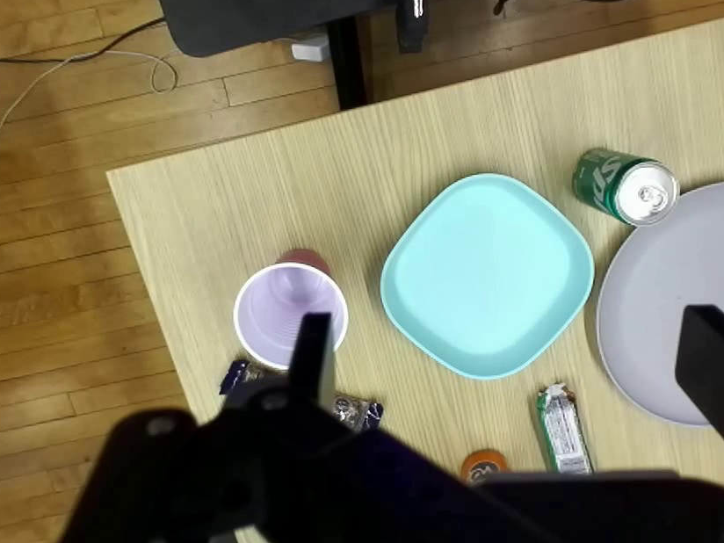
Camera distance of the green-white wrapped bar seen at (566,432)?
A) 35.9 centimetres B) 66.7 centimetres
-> B) 66.7 centimetres
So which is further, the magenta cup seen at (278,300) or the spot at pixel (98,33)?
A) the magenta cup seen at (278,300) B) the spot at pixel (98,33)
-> B) the spot at pixel (98,33)
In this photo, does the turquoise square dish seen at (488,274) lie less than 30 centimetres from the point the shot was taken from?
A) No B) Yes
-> A) No
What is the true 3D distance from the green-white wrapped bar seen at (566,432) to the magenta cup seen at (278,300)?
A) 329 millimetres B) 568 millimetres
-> A) 329 millimetres
